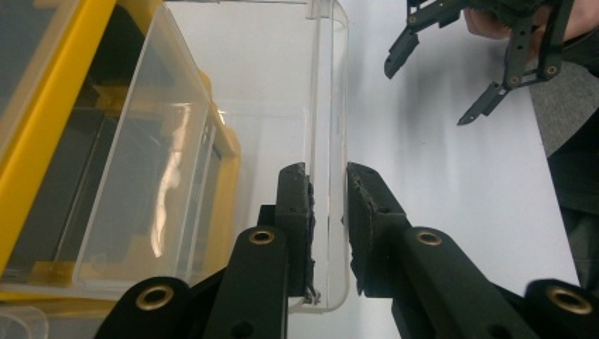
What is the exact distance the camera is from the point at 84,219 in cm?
18.4

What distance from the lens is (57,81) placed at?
9.8 cm

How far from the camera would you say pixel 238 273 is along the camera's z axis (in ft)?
0.200

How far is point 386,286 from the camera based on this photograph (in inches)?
3.24

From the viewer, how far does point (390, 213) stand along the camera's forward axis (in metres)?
0.078

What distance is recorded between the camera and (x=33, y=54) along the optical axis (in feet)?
0.322

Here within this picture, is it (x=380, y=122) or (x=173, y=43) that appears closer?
(x=173, y=43)

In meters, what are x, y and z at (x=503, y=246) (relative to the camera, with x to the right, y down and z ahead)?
(0.187, 0.070, 0.278)

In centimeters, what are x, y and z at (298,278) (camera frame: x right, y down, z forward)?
(0.0, 2.8, 8.0)

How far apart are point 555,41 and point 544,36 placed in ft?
0.042

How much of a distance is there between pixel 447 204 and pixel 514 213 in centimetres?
6.3

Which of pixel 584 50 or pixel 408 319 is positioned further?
pixel 584 50

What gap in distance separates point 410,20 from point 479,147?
15.1 cm

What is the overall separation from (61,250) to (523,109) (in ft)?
1.387

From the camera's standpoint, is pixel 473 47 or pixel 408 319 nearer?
pixel 408 319

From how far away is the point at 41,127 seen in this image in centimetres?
9.4

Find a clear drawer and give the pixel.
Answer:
(212, 133)

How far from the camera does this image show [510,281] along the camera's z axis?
0.879ft
